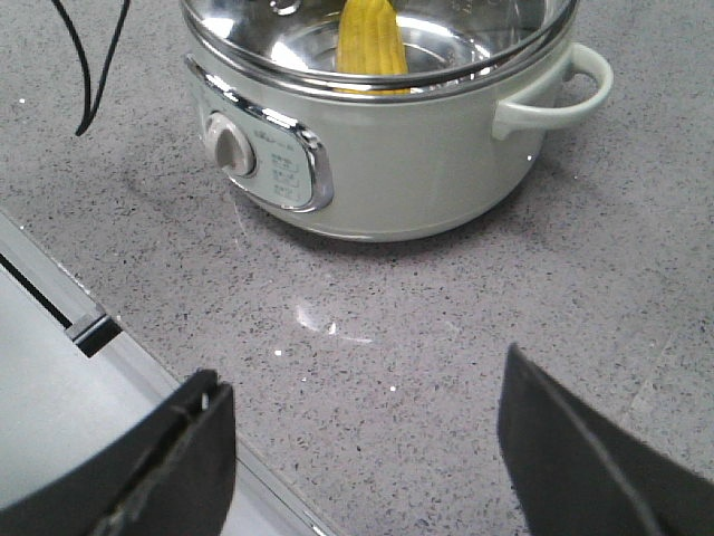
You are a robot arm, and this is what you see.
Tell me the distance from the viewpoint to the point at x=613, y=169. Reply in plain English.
I'd estimate 42.3 cm.
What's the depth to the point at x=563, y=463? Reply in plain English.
It's 8.5 cm away.
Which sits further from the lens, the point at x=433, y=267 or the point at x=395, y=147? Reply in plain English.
The point at x=433, y=267 lies farther out.
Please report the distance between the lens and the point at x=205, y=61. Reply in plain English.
The depth is 31.0 cm.
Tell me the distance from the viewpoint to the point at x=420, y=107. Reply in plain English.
About 27.0 cm.
